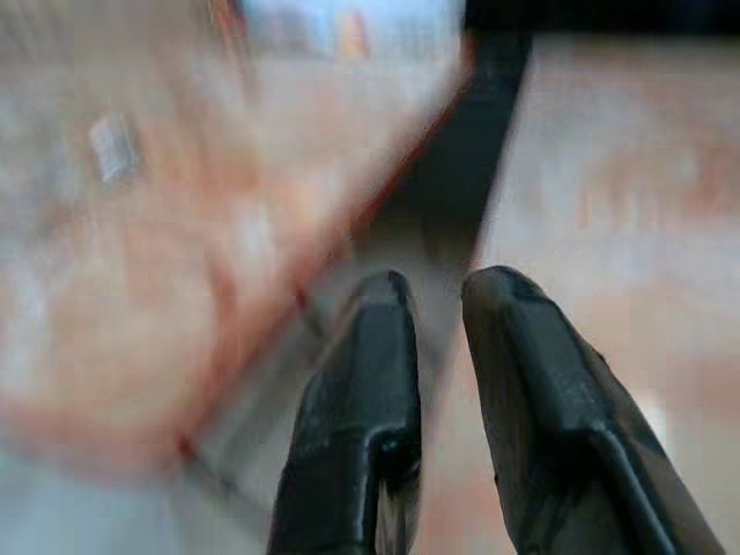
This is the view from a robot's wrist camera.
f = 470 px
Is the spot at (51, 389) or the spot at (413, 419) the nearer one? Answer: the spot at (413, 419)
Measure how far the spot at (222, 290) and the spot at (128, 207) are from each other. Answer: 15.3 cm
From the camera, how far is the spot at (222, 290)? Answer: 31.4 cm
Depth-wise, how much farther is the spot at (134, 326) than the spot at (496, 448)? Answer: 20.9 cm
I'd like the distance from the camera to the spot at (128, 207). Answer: 40.0 cm
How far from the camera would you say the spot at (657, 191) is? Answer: 39.7 cm
